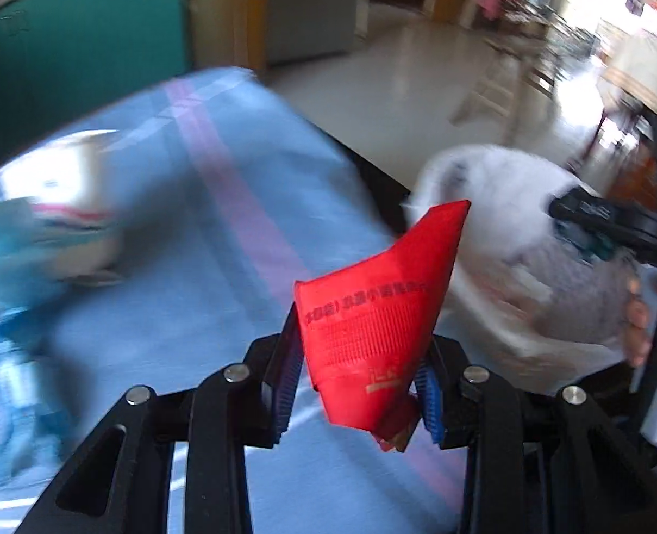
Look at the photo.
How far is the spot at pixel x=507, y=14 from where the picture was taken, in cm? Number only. 269.6
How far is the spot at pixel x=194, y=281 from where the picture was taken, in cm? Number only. 20.4
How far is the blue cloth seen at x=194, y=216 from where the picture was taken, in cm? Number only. 23.7
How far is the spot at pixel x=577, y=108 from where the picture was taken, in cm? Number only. 184.5
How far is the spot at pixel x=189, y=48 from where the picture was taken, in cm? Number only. 135.1
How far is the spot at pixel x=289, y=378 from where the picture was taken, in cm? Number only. 8.9
